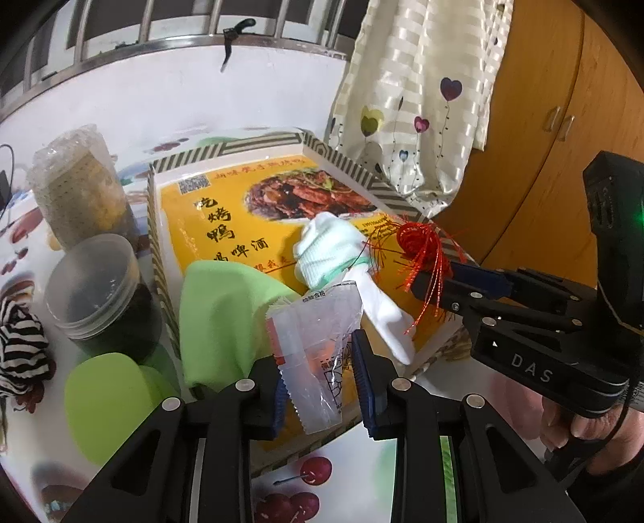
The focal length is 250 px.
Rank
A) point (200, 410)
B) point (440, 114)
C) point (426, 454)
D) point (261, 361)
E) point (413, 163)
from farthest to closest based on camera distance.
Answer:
point (413, 163), point (440, 114), point (261, 361), point (200, 410), point (426, 454)

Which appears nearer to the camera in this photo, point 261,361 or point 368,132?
point 261,361

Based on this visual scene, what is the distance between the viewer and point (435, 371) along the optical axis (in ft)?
0.535

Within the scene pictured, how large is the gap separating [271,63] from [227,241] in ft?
1.493

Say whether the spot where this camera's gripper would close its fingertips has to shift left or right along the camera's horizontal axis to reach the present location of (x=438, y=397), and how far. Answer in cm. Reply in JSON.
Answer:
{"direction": "right", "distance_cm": 4.2}

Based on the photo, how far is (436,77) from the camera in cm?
43.4

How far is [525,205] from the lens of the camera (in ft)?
1.937

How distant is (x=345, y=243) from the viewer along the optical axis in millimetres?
165

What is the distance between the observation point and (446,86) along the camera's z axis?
0.425 metres

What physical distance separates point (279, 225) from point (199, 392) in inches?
6.47

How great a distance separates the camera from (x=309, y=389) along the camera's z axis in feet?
0.282

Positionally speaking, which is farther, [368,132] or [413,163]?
[413,163]

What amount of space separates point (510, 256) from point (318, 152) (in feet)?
2.555

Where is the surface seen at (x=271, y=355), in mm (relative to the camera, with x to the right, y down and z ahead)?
(-21, 34, 99)

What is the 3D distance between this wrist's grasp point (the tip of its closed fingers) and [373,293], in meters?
0.046

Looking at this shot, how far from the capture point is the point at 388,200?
0.257 m

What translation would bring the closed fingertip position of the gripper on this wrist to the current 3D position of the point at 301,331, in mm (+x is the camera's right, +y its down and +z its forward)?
(-7, -13, -38)

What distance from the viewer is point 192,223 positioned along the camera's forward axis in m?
0.212

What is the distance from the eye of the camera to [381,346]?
0.463 feet

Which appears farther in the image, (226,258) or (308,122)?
(308,122)

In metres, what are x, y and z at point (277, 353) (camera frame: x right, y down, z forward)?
(-0.016, 0.029, 0.087)

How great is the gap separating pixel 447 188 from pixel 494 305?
60.2 centimetres

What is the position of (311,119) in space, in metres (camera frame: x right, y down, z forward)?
(-0.024, -0.388, 0.538)

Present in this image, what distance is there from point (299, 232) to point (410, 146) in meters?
0.559

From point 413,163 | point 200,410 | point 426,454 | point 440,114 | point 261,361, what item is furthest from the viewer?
point 413,163

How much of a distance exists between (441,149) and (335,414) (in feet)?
2.201

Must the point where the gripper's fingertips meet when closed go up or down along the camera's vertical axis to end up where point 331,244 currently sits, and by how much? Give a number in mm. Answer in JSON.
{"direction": "up", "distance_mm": 54}
